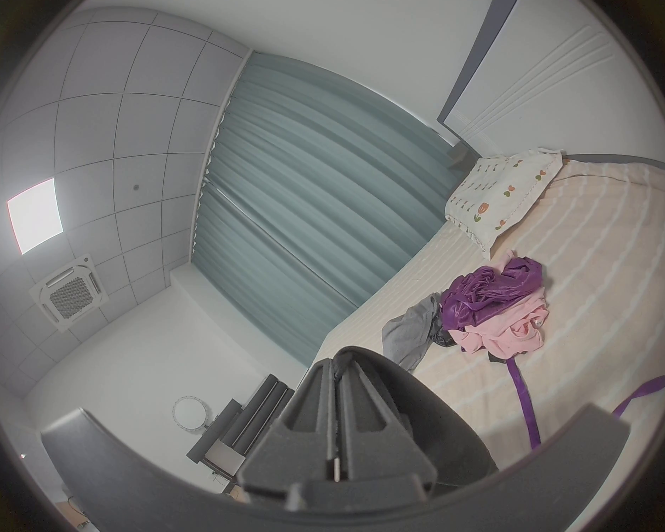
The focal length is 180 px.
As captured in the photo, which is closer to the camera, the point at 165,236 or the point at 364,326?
the point at 364,326

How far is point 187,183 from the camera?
6.029 feet

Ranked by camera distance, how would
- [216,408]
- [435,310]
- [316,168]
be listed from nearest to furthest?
[435,310]
[316,168]
[216,408]

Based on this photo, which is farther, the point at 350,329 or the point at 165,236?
the point at 165,236

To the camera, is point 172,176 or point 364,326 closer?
point 364,326

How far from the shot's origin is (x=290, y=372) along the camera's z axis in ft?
8.47

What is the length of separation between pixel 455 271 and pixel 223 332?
9.807 feet

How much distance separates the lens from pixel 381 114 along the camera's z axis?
3.842ft

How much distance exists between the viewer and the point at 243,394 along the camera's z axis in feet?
7.39

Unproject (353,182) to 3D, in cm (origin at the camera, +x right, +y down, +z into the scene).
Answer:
(17.7, -70.7, 147.4)

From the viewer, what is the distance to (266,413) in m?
1.99

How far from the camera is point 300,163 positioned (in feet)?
5.08

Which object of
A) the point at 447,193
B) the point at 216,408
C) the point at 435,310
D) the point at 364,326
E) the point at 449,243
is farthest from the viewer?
the point at 216,408

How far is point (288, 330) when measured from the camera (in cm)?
254.4

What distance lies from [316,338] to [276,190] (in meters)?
1.92

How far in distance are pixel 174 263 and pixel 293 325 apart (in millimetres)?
2315

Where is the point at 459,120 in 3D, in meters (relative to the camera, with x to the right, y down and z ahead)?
(0.650, -0.742, 0.661)

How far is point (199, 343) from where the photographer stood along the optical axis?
2394 mm

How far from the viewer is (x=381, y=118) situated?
1.19 metres

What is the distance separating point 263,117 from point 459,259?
81.38 inches

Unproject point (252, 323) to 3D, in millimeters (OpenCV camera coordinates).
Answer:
(-1316, 938, 2789)

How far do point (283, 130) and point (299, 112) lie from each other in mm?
233

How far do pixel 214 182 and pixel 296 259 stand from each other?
1.51m
